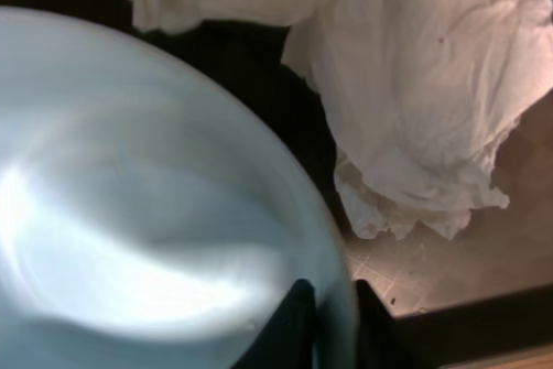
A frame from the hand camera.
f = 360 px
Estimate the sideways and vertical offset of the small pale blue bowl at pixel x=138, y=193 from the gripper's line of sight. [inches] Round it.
2 to the left, then 1 up
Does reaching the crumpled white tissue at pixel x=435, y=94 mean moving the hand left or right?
right
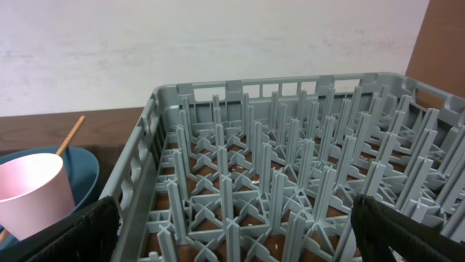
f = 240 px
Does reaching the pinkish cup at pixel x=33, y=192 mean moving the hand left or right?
left
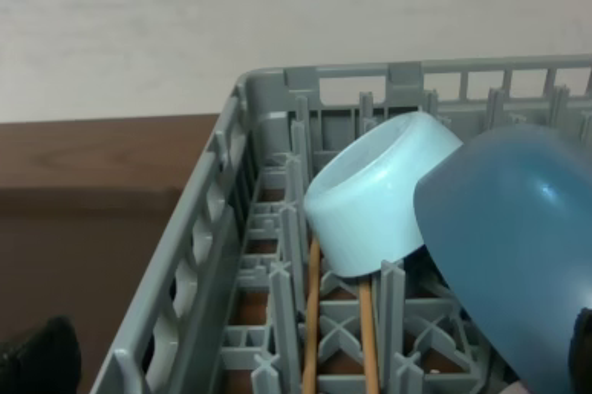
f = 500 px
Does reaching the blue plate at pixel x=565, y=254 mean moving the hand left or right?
right
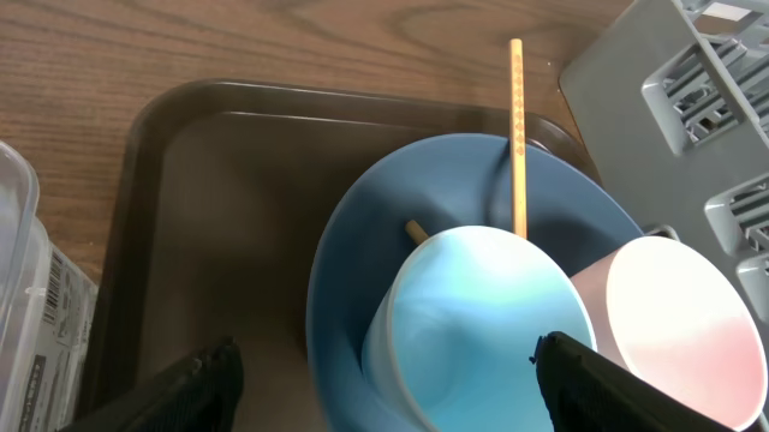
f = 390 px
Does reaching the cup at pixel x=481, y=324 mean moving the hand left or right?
right
